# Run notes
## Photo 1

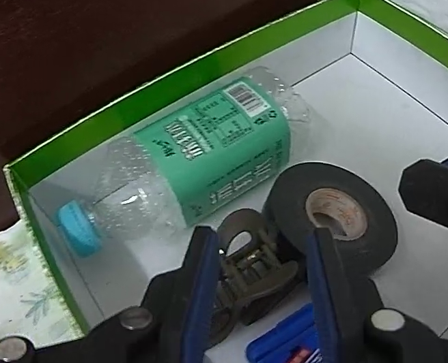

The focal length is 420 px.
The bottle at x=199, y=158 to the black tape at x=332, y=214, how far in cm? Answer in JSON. {"answer_cm": 7.5}
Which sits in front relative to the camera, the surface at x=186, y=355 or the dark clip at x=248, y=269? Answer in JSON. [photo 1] {"answer": "surface at x=186, y=355"}
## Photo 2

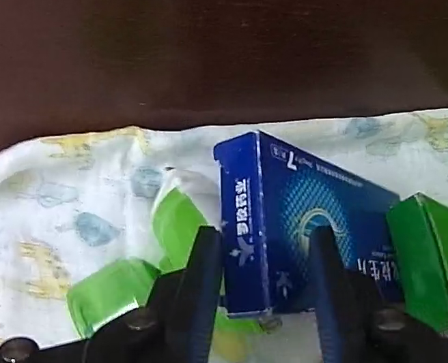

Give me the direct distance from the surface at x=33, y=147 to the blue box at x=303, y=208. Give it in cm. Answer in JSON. {"answer_cm": 12.8}
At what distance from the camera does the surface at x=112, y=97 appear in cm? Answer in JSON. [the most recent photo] {"answer_cm": 17.6}
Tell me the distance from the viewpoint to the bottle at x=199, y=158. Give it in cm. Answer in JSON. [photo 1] {"answer_cm": 21.2}
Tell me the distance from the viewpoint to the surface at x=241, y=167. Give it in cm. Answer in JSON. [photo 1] {"answer_cm": 22.5}
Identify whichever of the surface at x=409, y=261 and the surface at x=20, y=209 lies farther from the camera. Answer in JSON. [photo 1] {"answer": "surface at x=409, y=261"}
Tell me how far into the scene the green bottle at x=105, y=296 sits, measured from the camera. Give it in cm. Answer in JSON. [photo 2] {"answer_cm": 15.0}
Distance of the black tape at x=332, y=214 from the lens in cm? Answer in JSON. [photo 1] {"answer_cm": 21.3}
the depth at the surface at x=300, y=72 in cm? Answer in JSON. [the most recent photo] {"answer_cm": 18.2}
